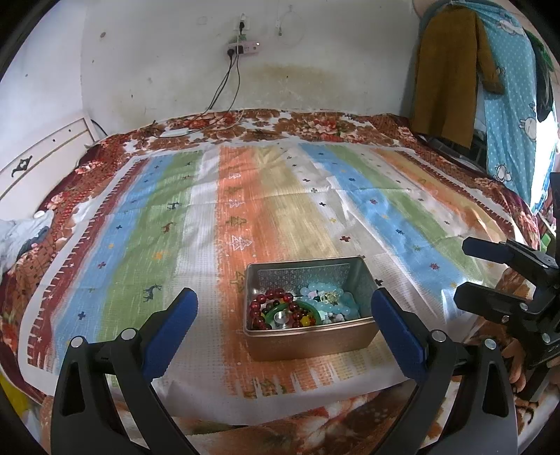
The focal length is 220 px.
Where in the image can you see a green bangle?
(294, 313)

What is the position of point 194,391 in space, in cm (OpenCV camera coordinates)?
(-9.4, 16.9, 16.6)

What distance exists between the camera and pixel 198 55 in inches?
30.52

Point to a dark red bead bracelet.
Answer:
(268, 303)

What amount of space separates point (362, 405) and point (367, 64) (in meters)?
1.523

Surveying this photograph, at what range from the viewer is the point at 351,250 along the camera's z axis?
1.201ft

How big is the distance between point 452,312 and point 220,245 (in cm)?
40.2

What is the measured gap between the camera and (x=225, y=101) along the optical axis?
0.996 meters

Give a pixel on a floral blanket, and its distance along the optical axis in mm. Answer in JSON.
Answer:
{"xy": [315, 128], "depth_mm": 999}

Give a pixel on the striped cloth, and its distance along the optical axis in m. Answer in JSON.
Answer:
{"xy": [280, 217], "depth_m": 0.437}

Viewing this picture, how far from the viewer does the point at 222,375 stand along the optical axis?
0.188 meters

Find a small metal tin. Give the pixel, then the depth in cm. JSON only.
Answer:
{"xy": [308, 341], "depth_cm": 18.9}

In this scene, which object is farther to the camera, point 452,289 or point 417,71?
point 417,71

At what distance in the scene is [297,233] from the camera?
15.71 inches

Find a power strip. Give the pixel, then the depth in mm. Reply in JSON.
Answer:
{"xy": [243, 47], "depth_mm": 772}

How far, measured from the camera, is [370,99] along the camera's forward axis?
44.75 inches

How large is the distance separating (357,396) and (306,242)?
0.885 ft

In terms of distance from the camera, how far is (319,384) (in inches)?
7.26

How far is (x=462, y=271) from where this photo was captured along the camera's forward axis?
12.50 inches

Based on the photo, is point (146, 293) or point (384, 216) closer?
point (146, 293)

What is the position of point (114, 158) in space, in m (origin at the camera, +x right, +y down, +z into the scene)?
(-0.757, -0.328, 0.701)

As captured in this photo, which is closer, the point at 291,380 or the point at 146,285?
the point at 291,380

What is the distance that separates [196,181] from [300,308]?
453 millimetres
